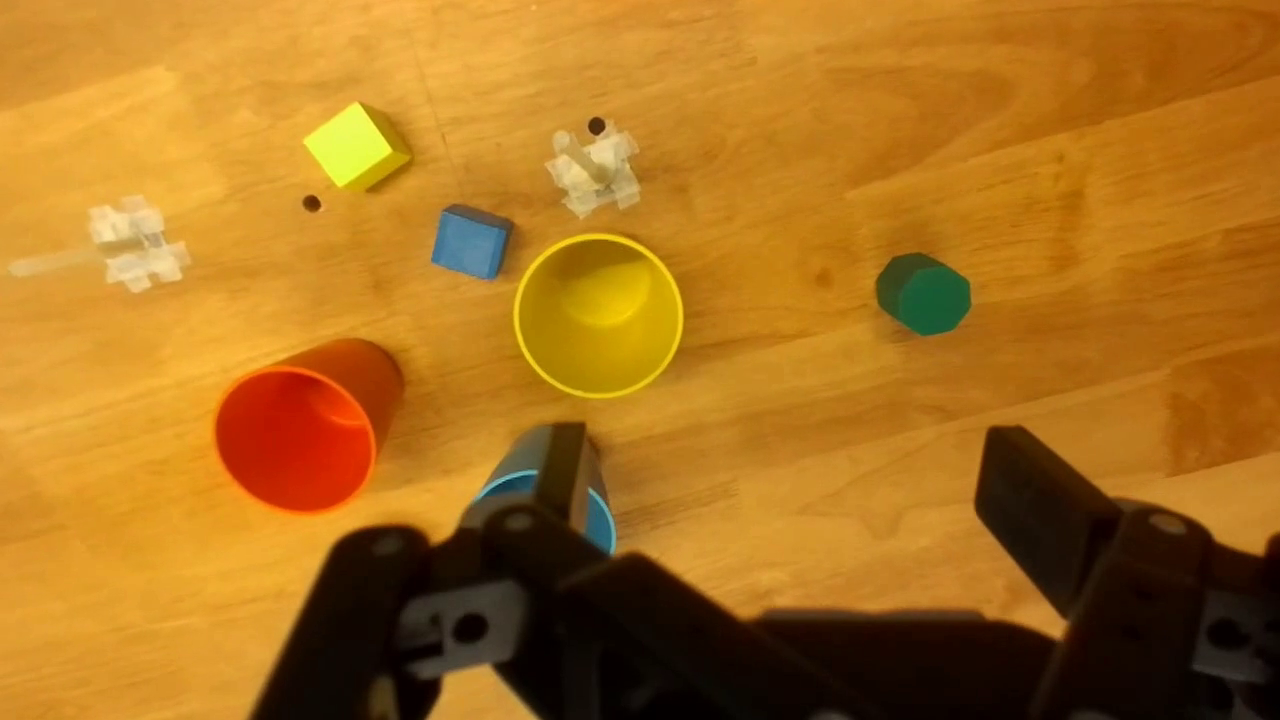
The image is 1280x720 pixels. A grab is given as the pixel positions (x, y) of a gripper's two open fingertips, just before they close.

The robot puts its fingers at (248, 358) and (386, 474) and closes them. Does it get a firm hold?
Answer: Yes

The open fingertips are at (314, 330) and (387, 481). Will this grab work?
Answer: Yes

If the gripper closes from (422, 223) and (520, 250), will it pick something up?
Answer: No

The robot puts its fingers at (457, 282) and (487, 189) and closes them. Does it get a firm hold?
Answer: Yes

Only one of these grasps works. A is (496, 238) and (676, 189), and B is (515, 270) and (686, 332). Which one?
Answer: B

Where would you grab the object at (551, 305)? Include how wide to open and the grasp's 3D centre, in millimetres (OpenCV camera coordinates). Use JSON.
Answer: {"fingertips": [[509, 292], [691, 316]], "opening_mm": 90, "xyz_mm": [-20, -29, 361]}

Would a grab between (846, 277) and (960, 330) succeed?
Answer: Yes

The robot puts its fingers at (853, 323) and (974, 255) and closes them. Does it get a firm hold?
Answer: Yes

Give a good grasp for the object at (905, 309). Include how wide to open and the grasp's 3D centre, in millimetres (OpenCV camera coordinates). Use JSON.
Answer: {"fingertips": [[882, 333], [944, 243]], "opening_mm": 59, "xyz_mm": [152, -42, 412]}

